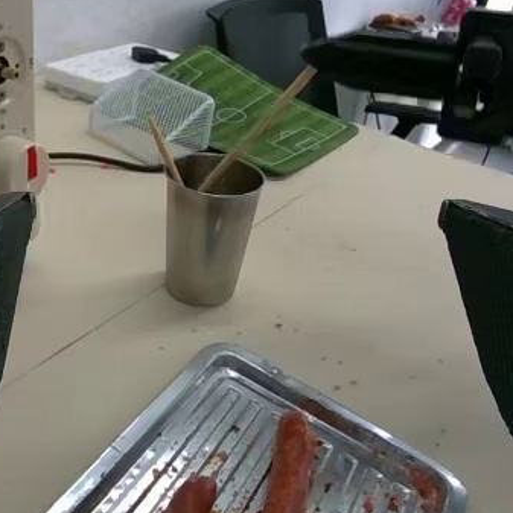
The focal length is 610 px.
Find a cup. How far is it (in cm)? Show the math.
Pixel: (210, 226)
Opposite edges: (182, 301), (215, 182)
Size in the image = sqrt((215 - 182)^2 + (301 - 182)^2) = 123 px
Actual size: about 8.1 cm
Distance from the camera = focal length * actual size / size in the image = 610 * 8.1 / 123 = 40.2 cm
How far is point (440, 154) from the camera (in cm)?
72.1
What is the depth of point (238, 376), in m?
0.328
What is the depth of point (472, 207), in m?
0.096
